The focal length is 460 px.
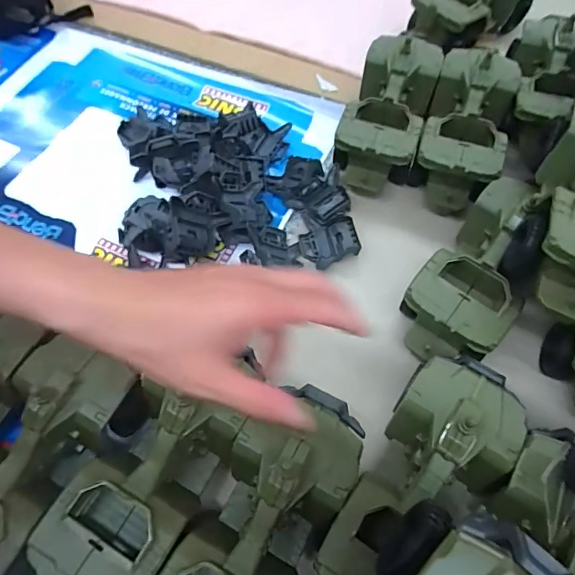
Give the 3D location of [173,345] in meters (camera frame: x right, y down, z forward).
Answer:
(-0.056, 0.028, 0.227)

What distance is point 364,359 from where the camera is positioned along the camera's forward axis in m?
0.403

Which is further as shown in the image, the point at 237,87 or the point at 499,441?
the point at 237,87

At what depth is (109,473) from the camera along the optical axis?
0.300 m

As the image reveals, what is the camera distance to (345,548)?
0.275 meters

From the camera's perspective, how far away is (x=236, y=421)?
312 millimetres

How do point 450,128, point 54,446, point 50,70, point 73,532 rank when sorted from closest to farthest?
point 73,532
point 54,446
point 450,128
point 50,70

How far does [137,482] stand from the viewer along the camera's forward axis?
0.297 metres

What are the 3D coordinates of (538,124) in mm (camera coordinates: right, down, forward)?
(253, -164, 463)

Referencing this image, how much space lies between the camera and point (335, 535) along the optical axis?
0.916 feet

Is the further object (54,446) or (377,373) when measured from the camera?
(377,373)

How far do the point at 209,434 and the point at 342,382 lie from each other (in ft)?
0.429

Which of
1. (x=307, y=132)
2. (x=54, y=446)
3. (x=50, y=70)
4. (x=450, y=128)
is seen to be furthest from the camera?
(x=50, y=70)

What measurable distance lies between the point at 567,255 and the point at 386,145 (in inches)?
7.75

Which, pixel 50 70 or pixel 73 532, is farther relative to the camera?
pixel 50 70

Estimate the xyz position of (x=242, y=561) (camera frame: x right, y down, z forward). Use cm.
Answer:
(-2.7, 16.4, 27.4)

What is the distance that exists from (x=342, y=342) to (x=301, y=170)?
7.72 inches

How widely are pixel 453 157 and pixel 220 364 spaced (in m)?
0.314

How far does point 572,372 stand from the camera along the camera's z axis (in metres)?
0.347

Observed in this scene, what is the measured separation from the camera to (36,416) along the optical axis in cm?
30.3

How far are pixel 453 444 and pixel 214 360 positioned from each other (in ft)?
0.547

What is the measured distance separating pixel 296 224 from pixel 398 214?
10.7 centimetres

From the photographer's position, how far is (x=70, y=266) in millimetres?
235
